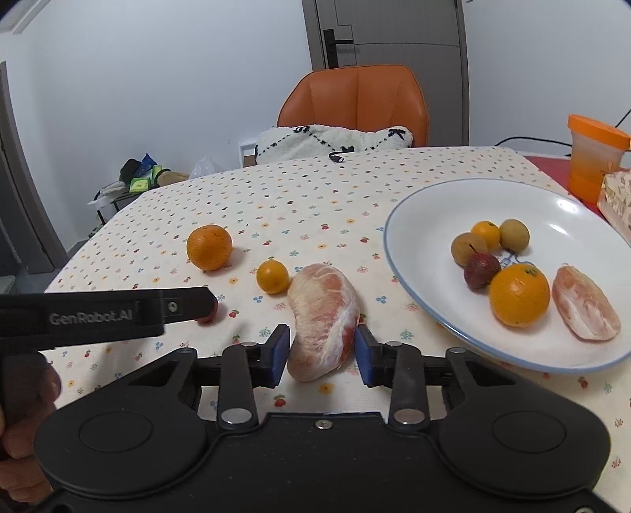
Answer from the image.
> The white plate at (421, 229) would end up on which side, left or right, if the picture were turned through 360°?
right
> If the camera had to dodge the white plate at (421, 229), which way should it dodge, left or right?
left
